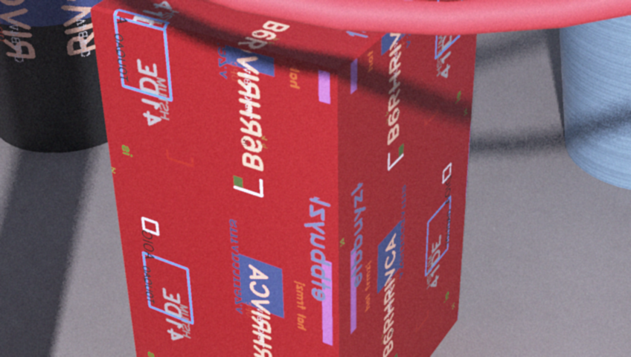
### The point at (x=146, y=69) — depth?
0.281 metres.

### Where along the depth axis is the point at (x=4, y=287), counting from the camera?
0.393 metres.

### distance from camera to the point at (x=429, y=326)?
0.352 metres.

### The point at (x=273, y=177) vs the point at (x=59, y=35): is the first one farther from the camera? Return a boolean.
False

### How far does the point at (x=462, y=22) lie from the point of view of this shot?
0.178 metres.

